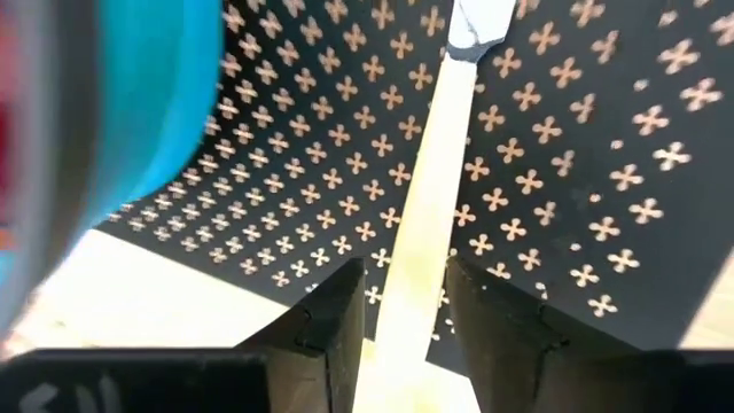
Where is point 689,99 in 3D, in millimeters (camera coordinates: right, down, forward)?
(83, -29, 95)

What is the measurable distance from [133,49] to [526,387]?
105 millimetres

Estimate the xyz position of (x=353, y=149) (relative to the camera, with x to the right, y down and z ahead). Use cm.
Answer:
(-0.5, -2.1, 13.2)

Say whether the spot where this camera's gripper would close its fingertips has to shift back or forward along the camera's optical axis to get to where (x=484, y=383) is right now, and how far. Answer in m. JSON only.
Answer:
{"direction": "back", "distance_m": 0.029}

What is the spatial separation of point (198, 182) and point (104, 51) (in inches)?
3.79

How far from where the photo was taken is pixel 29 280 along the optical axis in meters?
0.074

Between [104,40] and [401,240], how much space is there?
0.097 metres

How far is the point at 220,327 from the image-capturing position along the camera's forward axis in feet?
1.244

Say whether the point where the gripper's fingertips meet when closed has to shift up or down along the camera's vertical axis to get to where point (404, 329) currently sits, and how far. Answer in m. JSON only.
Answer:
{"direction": "down", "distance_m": 0.027}

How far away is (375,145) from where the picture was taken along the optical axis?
129mm

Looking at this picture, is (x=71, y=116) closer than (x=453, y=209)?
Yes

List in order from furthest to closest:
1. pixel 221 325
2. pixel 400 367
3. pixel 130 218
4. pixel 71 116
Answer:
pixel 221 325 → pixel 130 218 → pixel 400 367 → pixel 71 116

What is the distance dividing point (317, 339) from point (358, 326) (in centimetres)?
2.9

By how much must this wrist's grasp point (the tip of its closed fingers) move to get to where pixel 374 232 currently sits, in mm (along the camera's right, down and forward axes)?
(-8, -10, 29)

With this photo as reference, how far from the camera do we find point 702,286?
10.6 centimetres

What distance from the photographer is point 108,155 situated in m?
0.086

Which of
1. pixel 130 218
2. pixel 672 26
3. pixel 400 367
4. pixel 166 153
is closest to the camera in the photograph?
pixel 672 26

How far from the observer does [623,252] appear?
0.363 feet

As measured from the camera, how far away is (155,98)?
9.9 cm

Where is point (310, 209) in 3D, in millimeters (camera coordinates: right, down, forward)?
(-23, 0, 145)

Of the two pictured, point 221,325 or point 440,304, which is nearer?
point 440,304

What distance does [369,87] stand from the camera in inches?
4.90

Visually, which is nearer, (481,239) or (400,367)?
(481,239)

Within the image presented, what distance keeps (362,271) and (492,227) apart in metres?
0.051

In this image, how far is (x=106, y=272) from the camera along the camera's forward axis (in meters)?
0.425

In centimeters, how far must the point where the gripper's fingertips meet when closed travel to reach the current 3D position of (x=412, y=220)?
2.5
